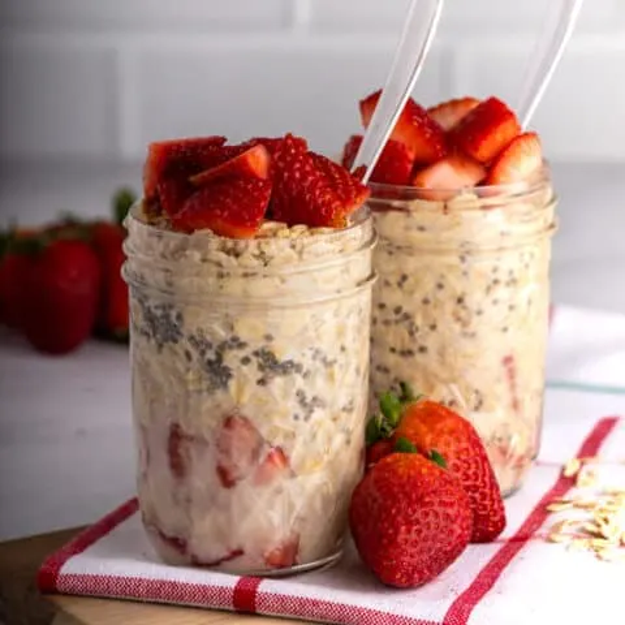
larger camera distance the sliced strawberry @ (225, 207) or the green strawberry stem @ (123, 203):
green strawberry stem
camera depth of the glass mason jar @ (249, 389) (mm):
823
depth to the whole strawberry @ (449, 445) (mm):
856
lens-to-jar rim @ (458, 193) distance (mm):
888
